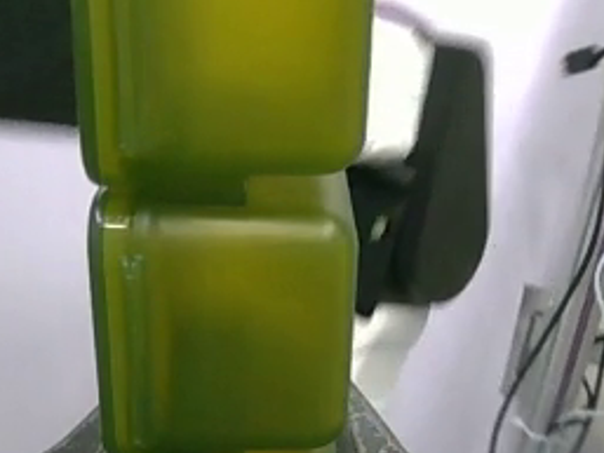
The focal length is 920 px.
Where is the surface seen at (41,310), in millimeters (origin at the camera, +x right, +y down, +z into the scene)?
(-213, 70, 746)

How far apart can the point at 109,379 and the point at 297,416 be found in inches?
0.77

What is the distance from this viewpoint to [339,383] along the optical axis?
9.5cm

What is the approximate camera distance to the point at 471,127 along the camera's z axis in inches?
16.94

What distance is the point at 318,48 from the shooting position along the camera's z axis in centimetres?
8.5

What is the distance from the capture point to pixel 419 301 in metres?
0.442

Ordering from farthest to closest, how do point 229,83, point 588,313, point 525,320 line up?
1. point 525,320
2. point 588,313
3. point 229,83

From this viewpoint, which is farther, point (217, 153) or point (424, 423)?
point (424, 423)

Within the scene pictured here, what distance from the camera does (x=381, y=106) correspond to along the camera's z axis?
0.402 m

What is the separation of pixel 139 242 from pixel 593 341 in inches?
29.12

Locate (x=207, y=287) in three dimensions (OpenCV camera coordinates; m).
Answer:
(-0.009, 0.006, 0.089)

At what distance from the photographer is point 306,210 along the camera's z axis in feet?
0.298

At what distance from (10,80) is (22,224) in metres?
0.507

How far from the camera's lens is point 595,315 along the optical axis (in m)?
0.765

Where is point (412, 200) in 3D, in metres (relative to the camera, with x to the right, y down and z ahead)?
(0.050, -0.011, 0.419)

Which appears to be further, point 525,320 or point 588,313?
point 525,320

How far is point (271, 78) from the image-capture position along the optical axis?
0.278ft

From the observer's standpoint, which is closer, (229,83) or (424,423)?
(229,83)

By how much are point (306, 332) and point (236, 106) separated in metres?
0.023

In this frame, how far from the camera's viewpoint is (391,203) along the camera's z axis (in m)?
0.420

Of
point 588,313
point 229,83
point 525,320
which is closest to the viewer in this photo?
point 229,83
